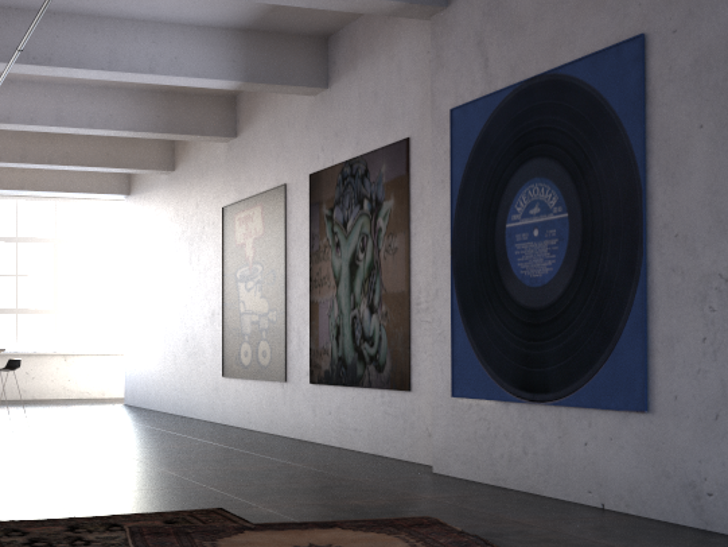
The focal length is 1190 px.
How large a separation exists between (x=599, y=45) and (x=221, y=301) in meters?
8.40

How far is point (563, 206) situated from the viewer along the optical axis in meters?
7.49

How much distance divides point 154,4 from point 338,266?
2.93 metres

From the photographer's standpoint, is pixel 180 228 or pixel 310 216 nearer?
pixel 310 216

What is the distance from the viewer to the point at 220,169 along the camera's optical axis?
15.0 metres

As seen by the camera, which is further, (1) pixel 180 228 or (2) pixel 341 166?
(1) pixel 180 228

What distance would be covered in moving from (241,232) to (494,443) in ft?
21.5

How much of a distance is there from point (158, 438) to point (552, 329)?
19.5 ft

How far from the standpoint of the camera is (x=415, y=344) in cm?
985

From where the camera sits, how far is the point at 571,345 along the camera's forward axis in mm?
7371

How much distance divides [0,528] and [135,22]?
20.1 feet

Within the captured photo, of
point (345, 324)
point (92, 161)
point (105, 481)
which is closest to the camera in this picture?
point (105, 481)

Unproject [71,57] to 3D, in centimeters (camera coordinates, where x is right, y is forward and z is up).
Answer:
(-264, 1070, 195)

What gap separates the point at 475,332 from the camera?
8.45 m

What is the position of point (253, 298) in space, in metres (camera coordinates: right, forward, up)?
(-1.27, 13.64, -0.29)

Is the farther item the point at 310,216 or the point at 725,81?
the point at 310,216

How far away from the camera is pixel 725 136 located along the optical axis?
20.3ft

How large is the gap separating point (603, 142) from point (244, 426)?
25.5ft

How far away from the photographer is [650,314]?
22.0 feet

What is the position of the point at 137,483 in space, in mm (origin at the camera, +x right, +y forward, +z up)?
(-1588, 8252, -1471)

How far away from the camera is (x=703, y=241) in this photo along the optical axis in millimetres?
6320

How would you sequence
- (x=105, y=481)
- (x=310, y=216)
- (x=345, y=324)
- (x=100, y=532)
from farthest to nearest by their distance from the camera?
1. (x=310, y=216)
2. (x=345, y=324)
3. (x=105, y=481)
4. (x=100, y=532)

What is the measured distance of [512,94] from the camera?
318 inches
